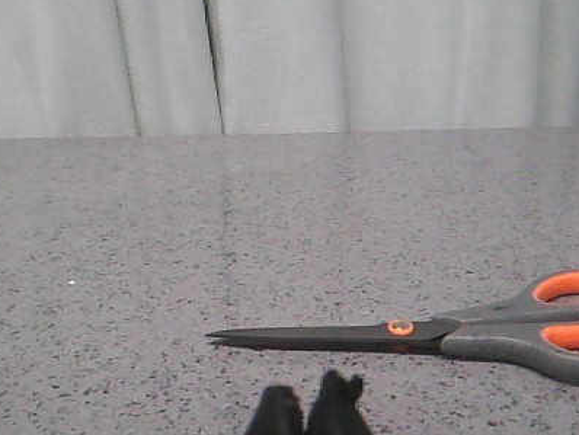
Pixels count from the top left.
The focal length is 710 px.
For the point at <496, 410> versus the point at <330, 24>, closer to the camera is the point at <496, 410>.
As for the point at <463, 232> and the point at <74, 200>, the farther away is the point at <74, 200>.
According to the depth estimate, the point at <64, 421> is 266 mm from the camera.
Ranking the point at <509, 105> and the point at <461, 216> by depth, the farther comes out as the point at <509, 105>.
